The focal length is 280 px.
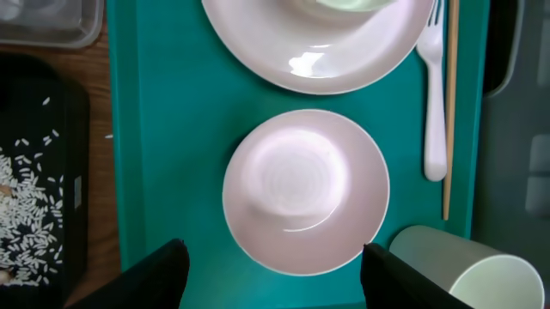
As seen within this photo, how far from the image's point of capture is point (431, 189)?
259 millimetres

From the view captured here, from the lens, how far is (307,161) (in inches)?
9.31

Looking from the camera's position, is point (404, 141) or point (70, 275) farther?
point (404, 141)

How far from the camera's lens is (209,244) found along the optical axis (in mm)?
239

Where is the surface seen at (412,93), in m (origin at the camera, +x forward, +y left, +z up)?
(0.246, -0.121, 0.054)

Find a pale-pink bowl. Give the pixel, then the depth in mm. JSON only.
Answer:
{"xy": [306, 189], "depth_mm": 239}

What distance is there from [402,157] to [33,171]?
0.30 meters

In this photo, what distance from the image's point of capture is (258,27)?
0.22 m

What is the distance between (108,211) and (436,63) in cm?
30.3

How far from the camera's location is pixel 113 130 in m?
0.21

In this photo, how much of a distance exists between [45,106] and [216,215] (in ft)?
0.51

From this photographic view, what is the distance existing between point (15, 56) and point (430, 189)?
339 mm

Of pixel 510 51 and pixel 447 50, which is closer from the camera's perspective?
pixel 510 51

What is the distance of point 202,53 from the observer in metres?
0.22

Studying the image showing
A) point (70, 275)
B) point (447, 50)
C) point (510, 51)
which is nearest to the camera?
point (70, 275)

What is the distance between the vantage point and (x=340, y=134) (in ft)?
0.70

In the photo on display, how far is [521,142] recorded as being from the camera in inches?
8.53

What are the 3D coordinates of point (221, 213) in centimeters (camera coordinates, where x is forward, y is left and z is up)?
(23.7, 4.6, -4.9)
